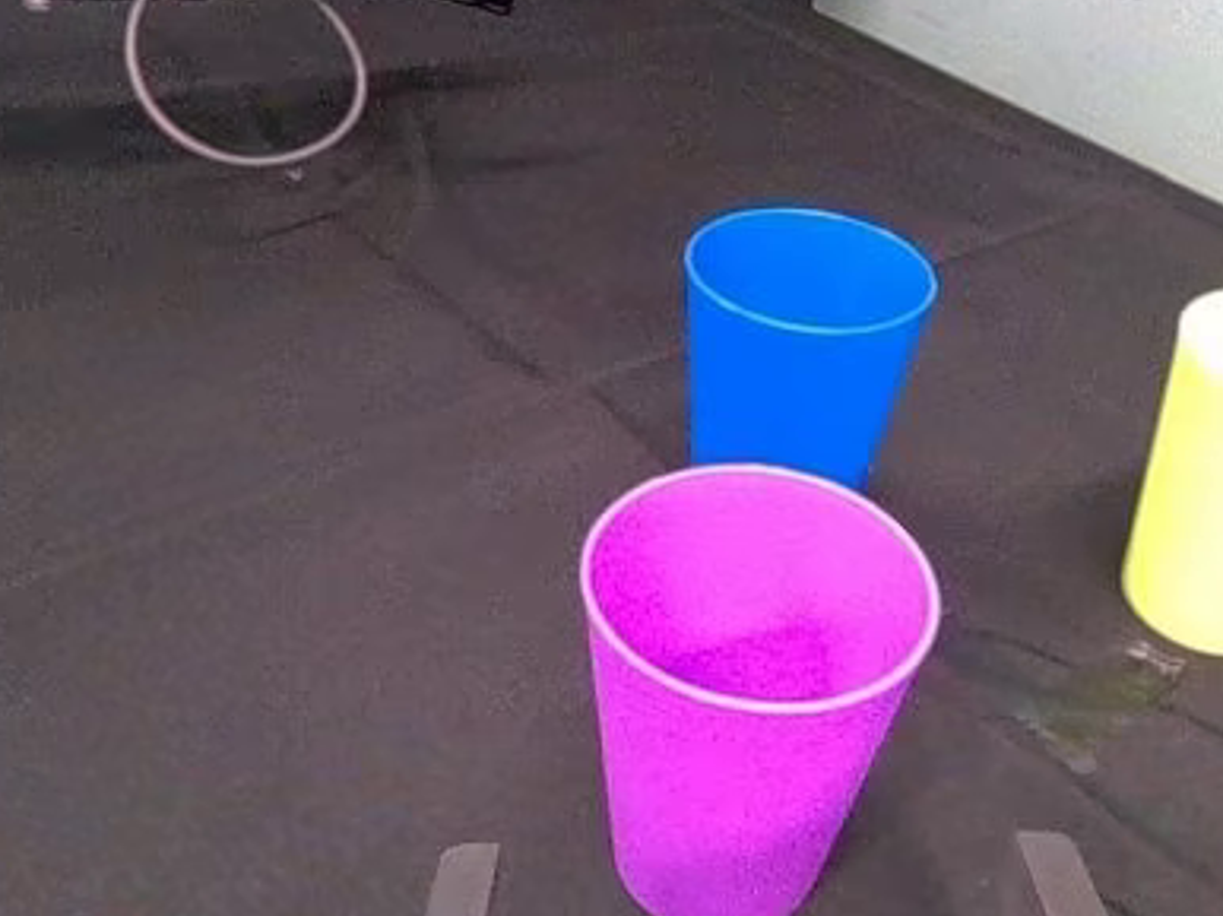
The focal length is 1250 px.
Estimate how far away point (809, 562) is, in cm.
25.5
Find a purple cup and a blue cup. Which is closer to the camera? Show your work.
Purple cup: pixel (761, 603), depth: about 26.5 cm
Blue cup: pixel (825, 385), depth: about 30.1 cm
Depths: 26.5 < 30.1
Answer: purple cup
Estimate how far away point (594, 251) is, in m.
0.48
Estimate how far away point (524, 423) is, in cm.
39.1
